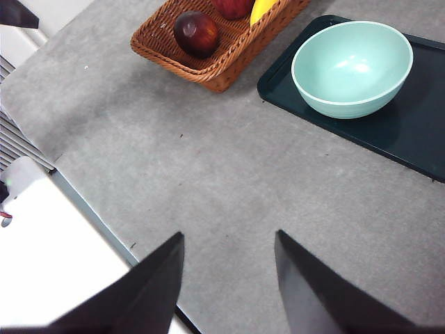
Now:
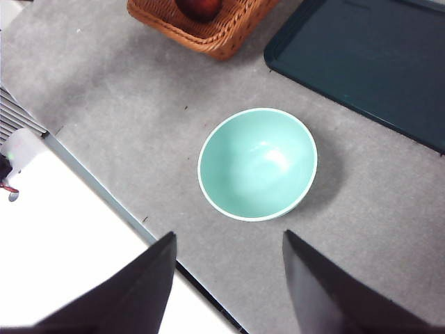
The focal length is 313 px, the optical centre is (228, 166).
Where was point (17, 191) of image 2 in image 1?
[11, 217]
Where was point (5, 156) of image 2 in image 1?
[3, 182]
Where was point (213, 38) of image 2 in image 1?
[208, 69]
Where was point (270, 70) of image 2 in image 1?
[263, 101]
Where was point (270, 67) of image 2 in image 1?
[263, 97]
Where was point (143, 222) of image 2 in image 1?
[131, 248]
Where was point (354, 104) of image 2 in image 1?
[344, 131]
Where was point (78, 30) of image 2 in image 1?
[86, 66]
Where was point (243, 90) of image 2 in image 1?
[236, 119]
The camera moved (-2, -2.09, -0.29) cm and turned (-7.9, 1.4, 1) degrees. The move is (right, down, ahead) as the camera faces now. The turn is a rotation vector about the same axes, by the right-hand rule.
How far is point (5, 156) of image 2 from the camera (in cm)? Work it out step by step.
In image 1: (3, 182)
Lens distortion: small
Corrected for the turn = (3, 182) rotated by (7.9, -1.4, -1) degrees = (-9, 143)
Parallax in x = -9 - 5 = -14 px
Pixels from centre = -9 - 228 = -237 px
Depth = (focal length * move right - pixels from centre * move ahead) / parallax = (313 * (-2) - (-237) * (-0.29)) / (-14) = (-626 - 68.73) / (-14) = -694.73 / (-14) = 49.6 cm
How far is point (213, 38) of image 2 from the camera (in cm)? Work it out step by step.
In image 1: (208, 69)
Lens distortion: small
Corrected for the turn = (208, 69) rotated by (7.9, -1.4, -1) degrees = (197, 19)
Parallax in y = 19 - 38 = -19 px
Pixels from centre = 19 - 166 = -147 px
Depth = (focal length * move down - pixels from centre * move ahead) / parallax = (313 * (-2.09) - (-147) * (-0.29)) / (-19) = (-654.17 - 42.63) / (-19) = -696.8 / (-19) = 36.7 cm
